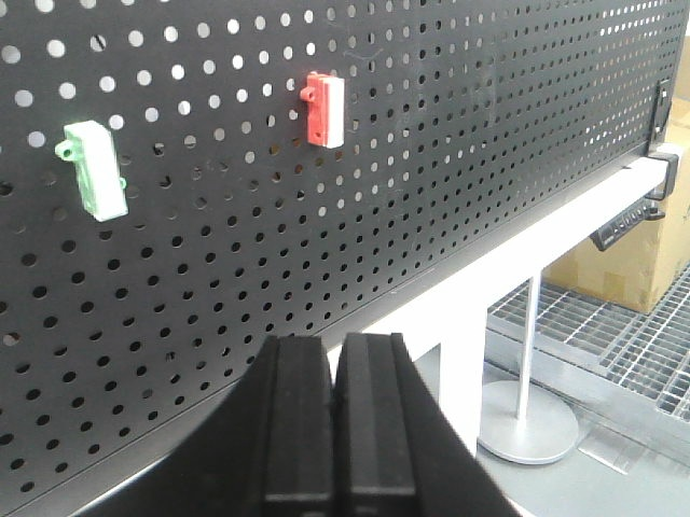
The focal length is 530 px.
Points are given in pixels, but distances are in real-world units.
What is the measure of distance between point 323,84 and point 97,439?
0.708ft

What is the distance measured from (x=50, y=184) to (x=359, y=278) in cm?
21.3

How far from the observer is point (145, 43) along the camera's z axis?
22.8 cm

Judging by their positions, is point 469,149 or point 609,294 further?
point 609,294

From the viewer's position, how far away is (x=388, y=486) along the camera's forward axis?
6.7 centimetres

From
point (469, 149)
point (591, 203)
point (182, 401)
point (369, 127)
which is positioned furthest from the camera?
point (591, 203)

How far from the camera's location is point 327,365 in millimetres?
96

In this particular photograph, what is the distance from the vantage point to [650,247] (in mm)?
1345

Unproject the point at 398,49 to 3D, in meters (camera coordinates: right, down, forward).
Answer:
(0.041, -0.115, 0.331)

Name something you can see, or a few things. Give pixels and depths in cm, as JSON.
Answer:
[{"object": "green switch", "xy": [95, 168], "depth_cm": 21.4}, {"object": "white beam", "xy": [561, 231], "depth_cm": 53.4}, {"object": "red switch", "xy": [325, 108], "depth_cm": 28.5}]

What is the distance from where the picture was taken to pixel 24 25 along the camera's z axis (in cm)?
19.7

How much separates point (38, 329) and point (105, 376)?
0.044 metres

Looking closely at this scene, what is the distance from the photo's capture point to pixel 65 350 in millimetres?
248

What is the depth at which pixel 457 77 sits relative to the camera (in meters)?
0.380

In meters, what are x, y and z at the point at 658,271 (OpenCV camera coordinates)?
(0.840, 0.098, 1.383)

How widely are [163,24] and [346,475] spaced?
8.47 inches

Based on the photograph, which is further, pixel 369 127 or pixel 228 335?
pixel 369 127

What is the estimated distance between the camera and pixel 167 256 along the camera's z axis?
26.3cm
